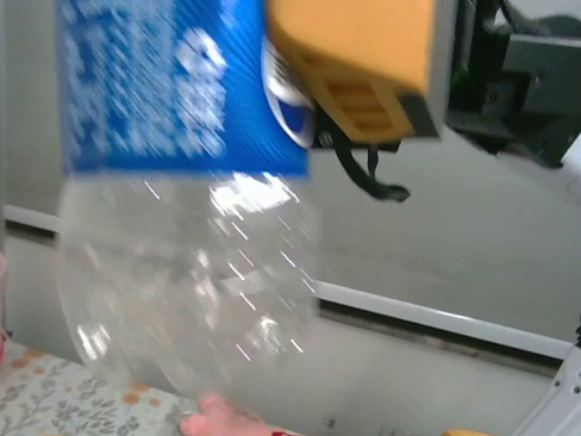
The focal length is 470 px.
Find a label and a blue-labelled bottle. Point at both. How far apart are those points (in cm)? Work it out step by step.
Label: pixel (175, 85), depth: about 8.3 cm
Blue-labelled bottle: pixel (189, 241), depth: about 9.1 cm
Offset in the image plane: about 2.7 cm
Depth offset = 9.1 - 8.3 = 0.8 cm
Distance = sqrt(offset in the image plane^2 + depth offset^2) = sqrt(2.7^2 + 0.8^2) = 2.8 cm
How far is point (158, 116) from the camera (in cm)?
8.4
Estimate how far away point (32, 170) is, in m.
0.821
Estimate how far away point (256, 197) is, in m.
0.092
